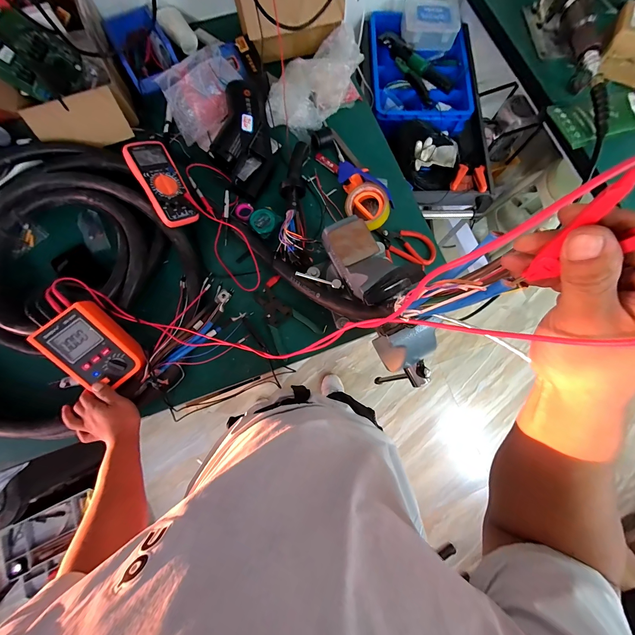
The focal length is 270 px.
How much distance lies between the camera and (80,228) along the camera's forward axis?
626 mm

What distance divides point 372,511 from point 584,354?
7.80 inches

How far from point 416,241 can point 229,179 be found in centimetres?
46.6

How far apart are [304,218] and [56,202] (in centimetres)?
55.7

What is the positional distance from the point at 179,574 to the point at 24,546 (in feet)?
5.069

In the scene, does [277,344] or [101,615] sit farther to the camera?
[277,344]

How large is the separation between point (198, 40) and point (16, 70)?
1.390 ft

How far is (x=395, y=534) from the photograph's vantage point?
22.0 cm

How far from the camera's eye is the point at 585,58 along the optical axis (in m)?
0.664

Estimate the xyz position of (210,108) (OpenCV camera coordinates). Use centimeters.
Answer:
(-26.0, -51.0, 66.5)

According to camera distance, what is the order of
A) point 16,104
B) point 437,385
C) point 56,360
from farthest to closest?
1. point 437,385
2. point 16,104
3. point 56,360

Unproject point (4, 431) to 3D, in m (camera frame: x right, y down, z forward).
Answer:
(-0.562, 0.205, 0.489)

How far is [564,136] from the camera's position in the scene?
68.4 centimetres

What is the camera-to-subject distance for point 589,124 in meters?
0.671

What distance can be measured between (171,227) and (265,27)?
537 mm

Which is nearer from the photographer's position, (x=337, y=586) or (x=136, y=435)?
(x=337, y=586)

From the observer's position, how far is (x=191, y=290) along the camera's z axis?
594 millimetres

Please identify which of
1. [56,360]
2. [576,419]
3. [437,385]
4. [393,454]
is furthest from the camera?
[437,385]

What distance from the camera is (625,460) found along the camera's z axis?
1.356m

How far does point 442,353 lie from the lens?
1438 mm

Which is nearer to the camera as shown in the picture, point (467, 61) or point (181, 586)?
point (181, 586)

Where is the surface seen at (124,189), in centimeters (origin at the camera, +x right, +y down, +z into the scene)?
(-43.1, -28.6, 60.8)

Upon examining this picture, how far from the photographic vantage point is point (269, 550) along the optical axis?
194 millimetres
